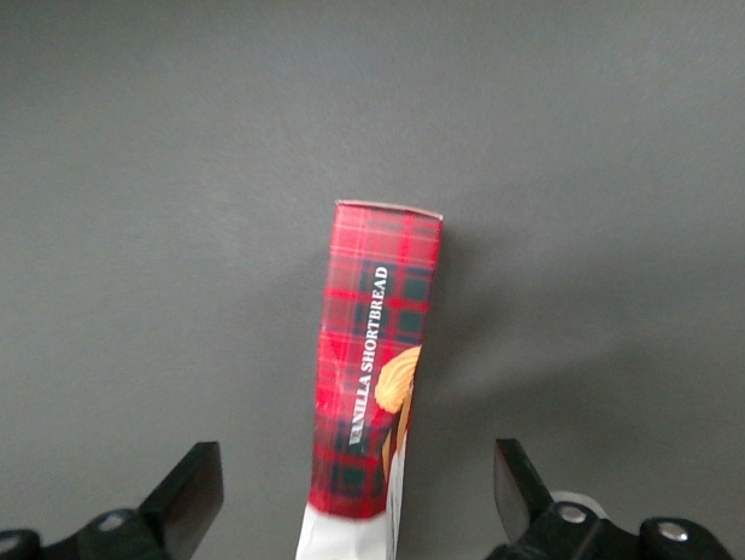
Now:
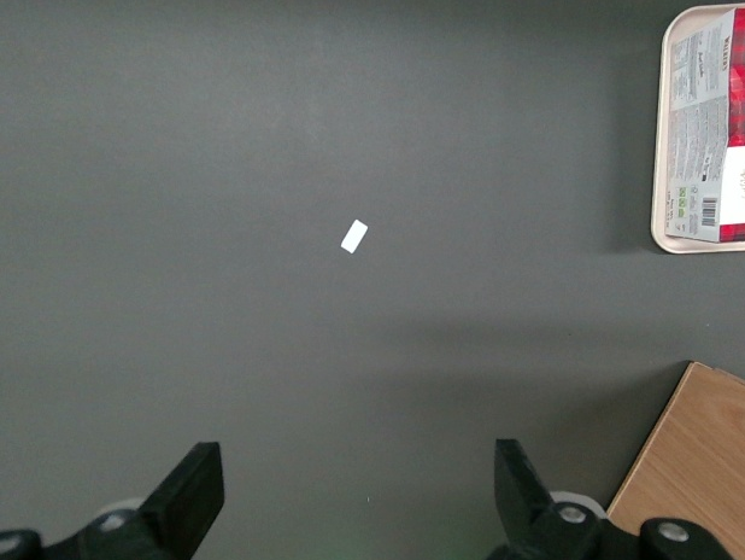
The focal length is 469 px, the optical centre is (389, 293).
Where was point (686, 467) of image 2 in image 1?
out of view
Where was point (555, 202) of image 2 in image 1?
[737, 176]
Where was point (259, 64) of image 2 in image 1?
[95, 156]
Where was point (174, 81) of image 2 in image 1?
out of view
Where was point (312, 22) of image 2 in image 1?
[155, 46]
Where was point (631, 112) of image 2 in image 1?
out of view
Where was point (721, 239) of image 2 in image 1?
out of view
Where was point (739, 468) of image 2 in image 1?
out of view
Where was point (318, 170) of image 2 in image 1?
[264, 297]
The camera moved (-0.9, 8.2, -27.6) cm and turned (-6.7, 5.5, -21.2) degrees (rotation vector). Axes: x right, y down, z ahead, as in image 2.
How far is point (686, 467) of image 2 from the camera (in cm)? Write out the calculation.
In image 1: out of view, so can't triangulate
Depth by eye ≈ 52.6 cm
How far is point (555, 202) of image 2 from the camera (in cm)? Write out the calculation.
In image 1: (737, 176)
Lens distortion: small
With the camera's turn undone = (737, 176) rotated by (6.7, -5.5, 21.2) degrees = (705, 249)
Disparity in x = 705 - 555 = 150 px
Pixels from centre = 705 - 389 = 316 px
Depth = (focal length · move right - pixels from centre · move ahead) / disparity = (469 · (-0.9) - 316 · (-27.6)) / 150 = (-422.1 - (-8721.6)) / 150 = 8299.5 / 150 = 55.3 cm
